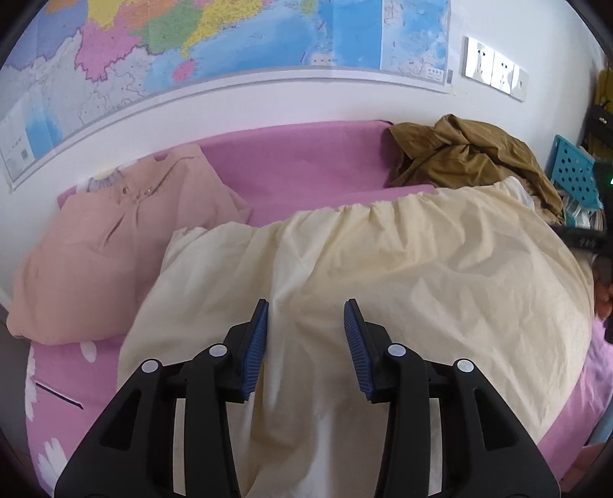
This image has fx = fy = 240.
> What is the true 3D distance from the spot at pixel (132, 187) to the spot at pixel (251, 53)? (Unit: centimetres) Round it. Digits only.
24
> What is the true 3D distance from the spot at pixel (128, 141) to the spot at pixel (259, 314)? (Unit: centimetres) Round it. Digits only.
35
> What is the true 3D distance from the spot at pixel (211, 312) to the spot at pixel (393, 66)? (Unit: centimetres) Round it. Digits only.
38
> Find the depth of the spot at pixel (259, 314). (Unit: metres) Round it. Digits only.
0.10
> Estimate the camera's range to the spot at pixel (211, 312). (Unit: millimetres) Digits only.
117
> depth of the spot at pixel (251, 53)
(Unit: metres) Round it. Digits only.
0.22
